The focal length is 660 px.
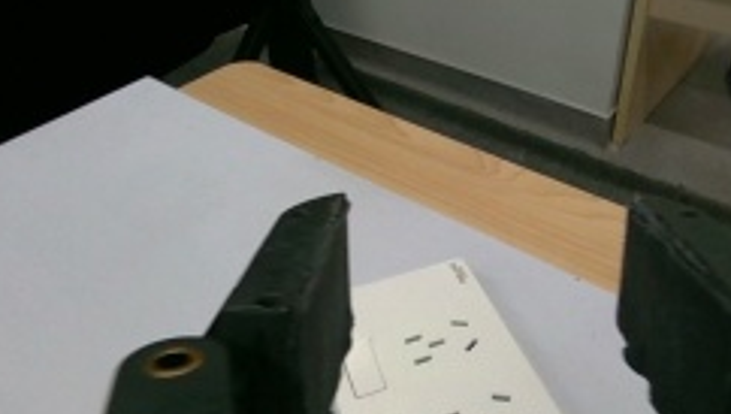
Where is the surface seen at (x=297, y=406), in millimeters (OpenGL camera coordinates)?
(-7, -23, -75)

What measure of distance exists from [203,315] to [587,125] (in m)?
1.343

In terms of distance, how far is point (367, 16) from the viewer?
1.802 m

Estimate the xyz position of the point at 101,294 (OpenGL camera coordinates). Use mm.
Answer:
(-144, -48, -376)

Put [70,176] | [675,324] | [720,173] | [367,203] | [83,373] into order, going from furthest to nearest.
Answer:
1. [720,173]
2. [70,176]
3. [367,203]
4. [83,373]
5. [675,324]

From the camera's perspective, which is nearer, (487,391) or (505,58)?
(487,391)

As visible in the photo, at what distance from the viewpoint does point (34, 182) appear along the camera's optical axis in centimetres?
46.6

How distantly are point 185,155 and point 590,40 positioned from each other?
1167 mm

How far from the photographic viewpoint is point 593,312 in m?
0.331

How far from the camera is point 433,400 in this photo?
0.891ft

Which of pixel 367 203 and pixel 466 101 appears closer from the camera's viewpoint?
pixel 367 203

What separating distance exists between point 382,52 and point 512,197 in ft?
4.756

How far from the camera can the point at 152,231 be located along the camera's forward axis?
41.5 centimetres

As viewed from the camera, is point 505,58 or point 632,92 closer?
point 632,92

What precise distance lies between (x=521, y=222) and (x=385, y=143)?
13.4 cm

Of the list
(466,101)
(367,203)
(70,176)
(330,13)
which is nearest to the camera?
(367,203)

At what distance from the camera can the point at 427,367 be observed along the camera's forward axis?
0.285 m

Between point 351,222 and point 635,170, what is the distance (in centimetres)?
121.7

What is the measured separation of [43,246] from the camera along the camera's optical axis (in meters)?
0.412

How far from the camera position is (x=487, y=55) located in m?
1.609

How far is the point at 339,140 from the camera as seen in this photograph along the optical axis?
51.4 centimetres

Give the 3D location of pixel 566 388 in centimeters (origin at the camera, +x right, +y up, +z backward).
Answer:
(9.4, -8.5, -29.9)

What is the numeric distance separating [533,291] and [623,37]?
118.0 cm
